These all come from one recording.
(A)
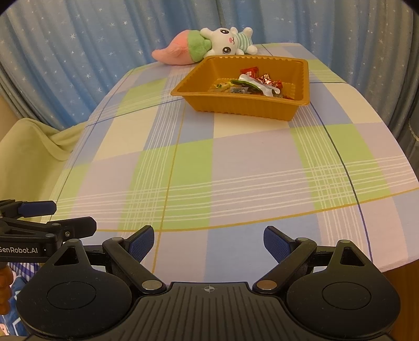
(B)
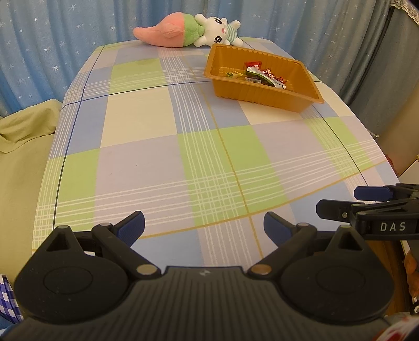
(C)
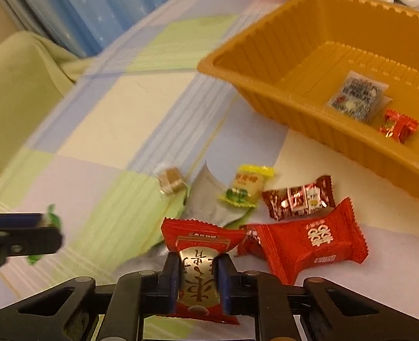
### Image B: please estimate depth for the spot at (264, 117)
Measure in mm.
The distance from the camera to the spot at (264, 117) is 401 mm.

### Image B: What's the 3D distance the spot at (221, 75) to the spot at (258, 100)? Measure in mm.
Straight-line distance, the spot at (221, 75) to the spot at (258, 100): 141 mm.

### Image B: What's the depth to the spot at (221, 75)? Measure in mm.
The distance between the camera and the spot at (221, 75) comes out to 485 mm.

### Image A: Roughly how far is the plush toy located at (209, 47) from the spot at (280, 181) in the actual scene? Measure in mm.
Measured point to point, the plush toy located at (209, 47) and the spot at (280, 181) are 552 mm apart.

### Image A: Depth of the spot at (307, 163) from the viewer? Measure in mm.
The spot at (307, 163) appears at a camera distance of 284 mm.

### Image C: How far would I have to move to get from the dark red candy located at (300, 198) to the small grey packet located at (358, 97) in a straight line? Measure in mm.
The Euclidean distance from the dark red candy located at (300, 198) to the small grey packet located at (358, 97) measures 112 mm.

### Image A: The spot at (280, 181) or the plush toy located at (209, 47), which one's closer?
Comparing how far the plush toy located at (209, 47) and the spot at (280, 181) are from the camera, the nearer is the spot at (280, 181).

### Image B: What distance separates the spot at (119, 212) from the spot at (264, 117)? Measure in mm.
The vector from the spot at (119, 212) to the spot at (264, 117) has a length of 337 mm.

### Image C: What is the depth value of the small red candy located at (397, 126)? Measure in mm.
As far as I can tell, the small red candy located at (397, 126) is 201 mm from the camera.

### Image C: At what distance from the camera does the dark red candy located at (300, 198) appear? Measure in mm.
The camera is separated from the dark red candy located at (300, 198) by 196 mm.

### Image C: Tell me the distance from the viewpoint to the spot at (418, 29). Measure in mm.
The camera sees the spot at (418, 29) at a depth of 223 mm.

